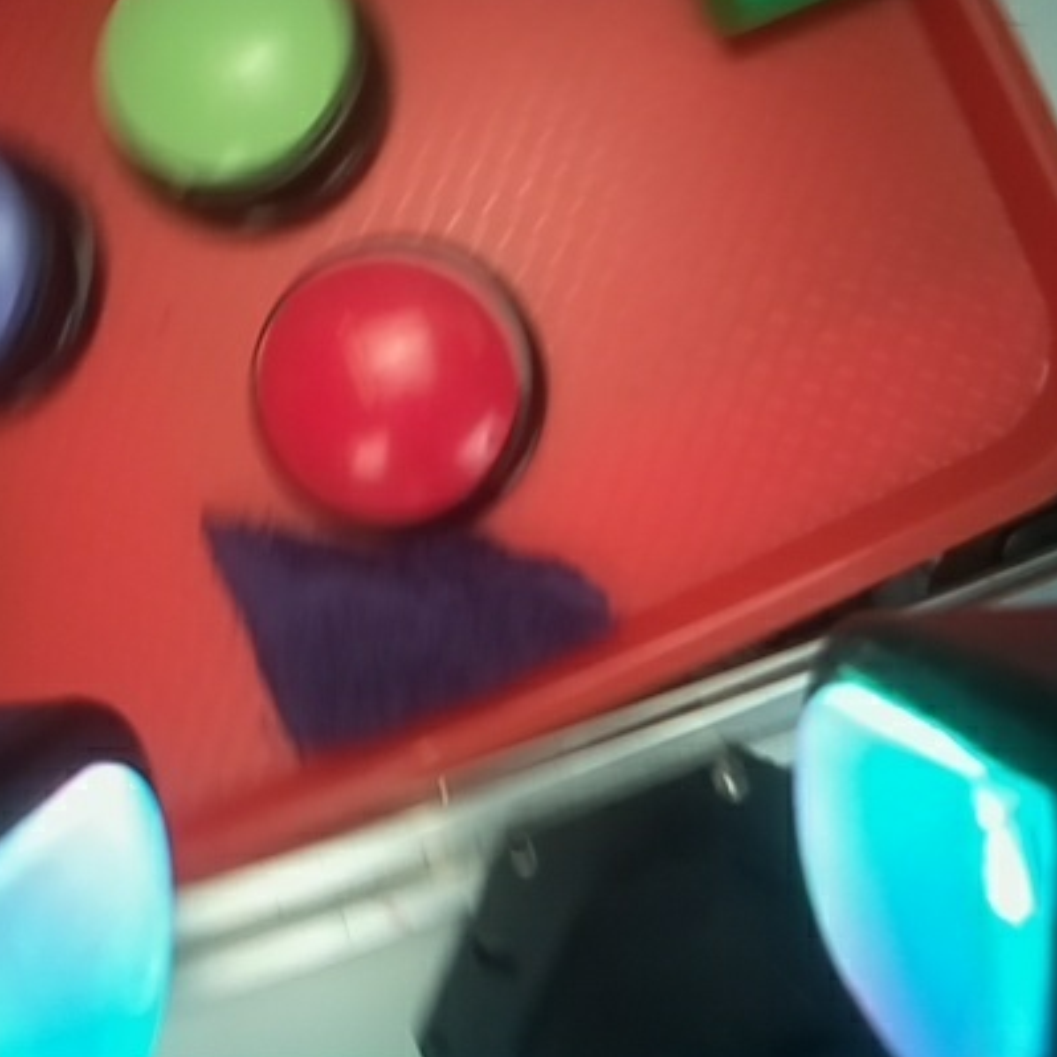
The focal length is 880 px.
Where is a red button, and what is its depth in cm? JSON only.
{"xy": [388, 385], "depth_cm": 23.6}
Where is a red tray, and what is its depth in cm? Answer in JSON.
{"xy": [851, 324], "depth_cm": 26.3}
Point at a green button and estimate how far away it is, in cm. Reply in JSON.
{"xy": [229, 54], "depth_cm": 24.1}
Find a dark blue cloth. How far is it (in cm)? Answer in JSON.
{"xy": [396, 623], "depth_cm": 25.3}
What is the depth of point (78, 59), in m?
0.28
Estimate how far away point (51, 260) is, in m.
0.26
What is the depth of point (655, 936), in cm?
21.9
